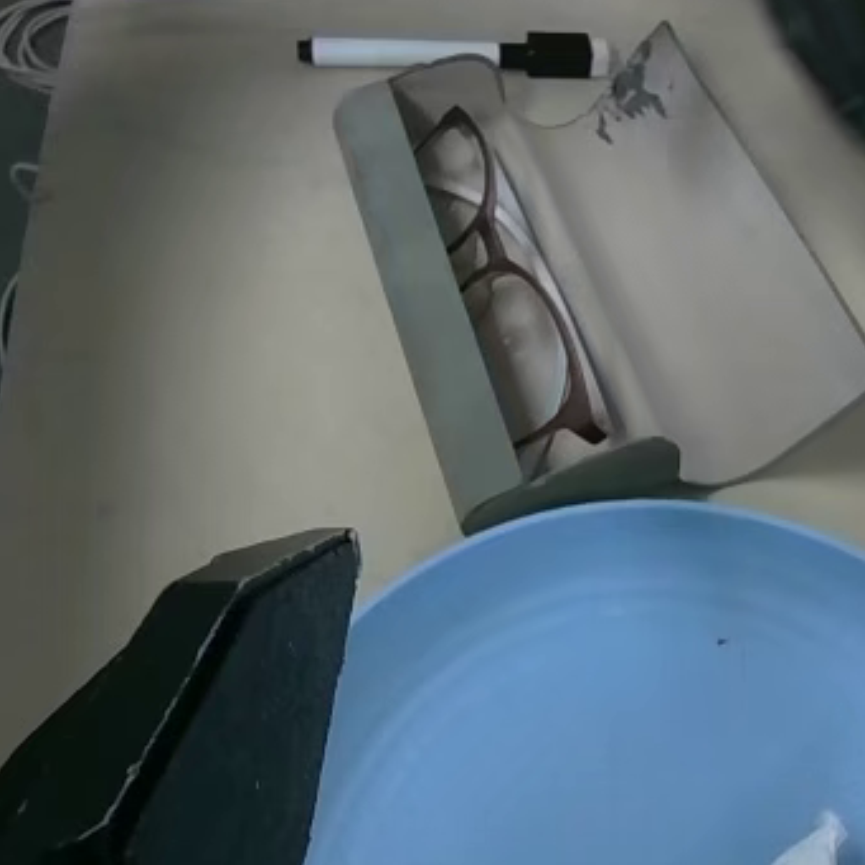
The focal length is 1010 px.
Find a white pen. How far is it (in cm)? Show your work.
Position in the image: (549, 54)
Endpoints: (298, 55), (612, 55)
Size in the image = 612 - 298 = 314 px
Physical size ≈ 10.7 cm
Depth = focal length * physical size / size in the image = 1010 * 10.7 / 314 = 34.4 cm
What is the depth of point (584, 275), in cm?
29.1
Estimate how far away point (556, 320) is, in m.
0.27
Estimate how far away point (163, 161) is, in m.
0.31
